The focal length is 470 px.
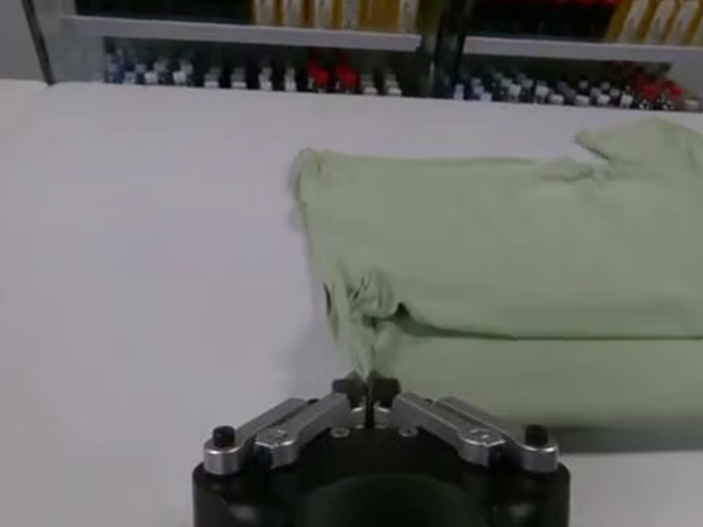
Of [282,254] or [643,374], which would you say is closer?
[643,374]

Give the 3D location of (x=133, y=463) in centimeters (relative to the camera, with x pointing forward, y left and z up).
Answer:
(21.5, 10.2, -9.3)

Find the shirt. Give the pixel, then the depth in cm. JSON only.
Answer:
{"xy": [564, 272], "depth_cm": 36.6}

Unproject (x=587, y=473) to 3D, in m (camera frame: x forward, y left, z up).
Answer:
(0.241, -0.120, -0.107)

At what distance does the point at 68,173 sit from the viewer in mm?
408

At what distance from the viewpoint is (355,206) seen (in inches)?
15.95

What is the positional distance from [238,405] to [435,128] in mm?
420

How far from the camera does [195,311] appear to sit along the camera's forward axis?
0.967 ft

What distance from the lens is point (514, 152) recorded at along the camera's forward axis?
52.6cm

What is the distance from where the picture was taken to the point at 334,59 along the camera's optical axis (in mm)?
1394

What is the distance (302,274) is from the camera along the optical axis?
0.33 m

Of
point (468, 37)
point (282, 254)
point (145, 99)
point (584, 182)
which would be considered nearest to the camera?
point (282, 254)

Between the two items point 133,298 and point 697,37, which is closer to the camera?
point 133,298

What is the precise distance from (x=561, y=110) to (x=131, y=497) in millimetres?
656

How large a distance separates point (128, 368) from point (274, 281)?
0.355ft

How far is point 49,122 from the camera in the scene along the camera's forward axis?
0.48 meters

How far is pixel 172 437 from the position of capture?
228 mm

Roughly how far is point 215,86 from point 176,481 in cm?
122.5
